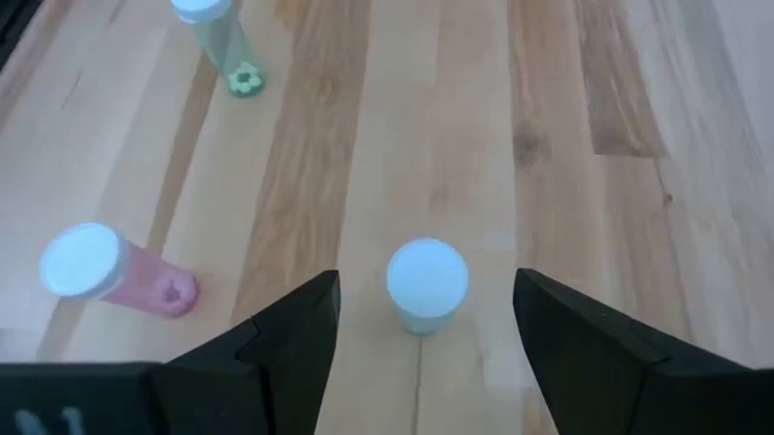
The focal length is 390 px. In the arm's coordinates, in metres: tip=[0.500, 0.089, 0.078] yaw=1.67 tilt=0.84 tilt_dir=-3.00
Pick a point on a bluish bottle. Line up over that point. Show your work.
Bluish bottle: pixel (426, 284)
Spot straight below the gripper: (429, 299)
Offset right in the picture ≈ -0.001 m
Offset up in the picture ≈ 0.005 m
Picture right, in the arm's axes = (cos(yaw), sin(yaw)) = (cos(1.67), sin(1.67)) = (-0.099, 0.995)
Picture up, in the arm's axes = (-sin(yaw), cos(yaw)) = (-0.995, -0.099)
Move = offset right * picture right + offset up * picture up = -0.001 * (-0.099, 0.995) + 0.005 * (-0.995, -0.099) = (-0.005, -0.001) m
Goal = tip + move = (0.500, 0.089) + (-0.005, -0.001) = (0.495, 0.088) m
Length of the move = sqrt((-0.005)^2 + (-0.001)^2) = 0.005 m
Lined up before the move (within 0.02 m)? 0.005 < 0.02, so yes
